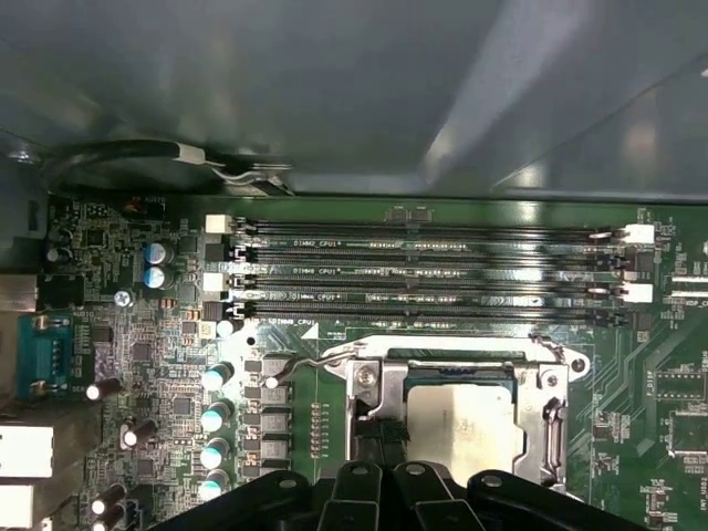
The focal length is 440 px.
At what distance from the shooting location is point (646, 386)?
0.170 meters

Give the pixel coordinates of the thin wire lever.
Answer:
(315, 361)

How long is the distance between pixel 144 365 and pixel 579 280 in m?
0.173

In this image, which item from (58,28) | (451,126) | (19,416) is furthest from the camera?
(19,416)

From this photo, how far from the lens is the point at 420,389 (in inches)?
6.42

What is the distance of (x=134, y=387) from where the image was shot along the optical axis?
17.1 cm

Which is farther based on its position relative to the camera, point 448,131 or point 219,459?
point 219,459

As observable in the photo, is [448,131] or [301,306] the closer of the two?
[448,131]

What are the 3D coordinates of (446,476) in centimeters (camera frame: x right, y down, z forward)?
(2.4, 5.4, 11.5)

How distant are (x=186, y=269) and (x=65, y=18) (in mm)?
117

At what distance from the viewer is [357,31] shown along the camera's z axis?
0.065 metres

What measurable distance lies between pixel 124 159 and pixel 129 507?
0.418ft

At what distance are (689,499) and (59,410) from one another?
0.242 m

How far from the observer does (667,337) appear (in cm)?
17.0

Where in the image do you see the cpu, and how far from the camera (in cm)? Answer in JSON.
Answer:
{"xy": [465, 425], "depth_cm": 16.3}

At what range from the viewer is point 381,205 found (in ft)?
0.558

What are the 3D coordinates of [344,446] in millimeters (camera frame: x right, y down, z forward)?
(-4, 68, 168)

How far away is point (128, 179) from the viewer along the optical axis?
14.9 cm

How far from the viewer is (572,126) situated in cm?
9.3
